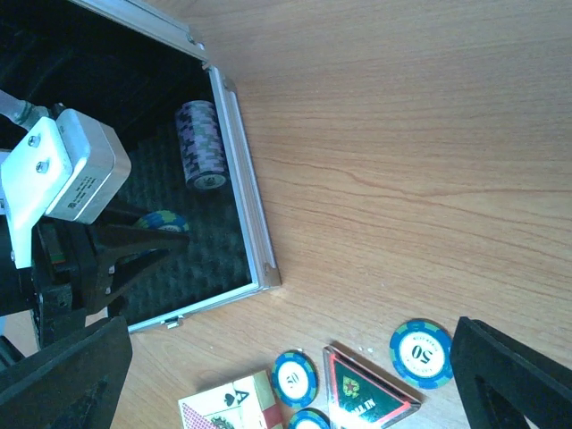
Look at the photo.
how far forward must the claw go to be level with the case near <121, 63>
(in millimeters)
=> 250 mm
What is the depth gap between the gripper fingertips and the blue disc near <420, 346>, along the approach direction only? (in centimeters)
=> 8.8 cm
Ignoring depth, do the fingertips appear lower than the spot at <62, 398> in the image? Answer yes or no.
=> no
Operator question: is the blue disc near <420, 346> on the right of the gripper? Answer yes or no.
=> yes
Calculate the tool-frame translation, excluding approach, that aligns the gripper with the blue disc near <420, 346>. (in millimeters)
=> 80 mm right; 95 mm down
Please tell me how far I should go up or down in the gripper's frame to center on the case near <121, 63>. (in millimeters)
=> 59 mm up
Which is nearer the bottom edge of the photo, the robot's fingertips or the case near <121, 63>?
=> the robot's fingertips
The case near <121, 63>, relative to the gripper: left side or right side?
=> left
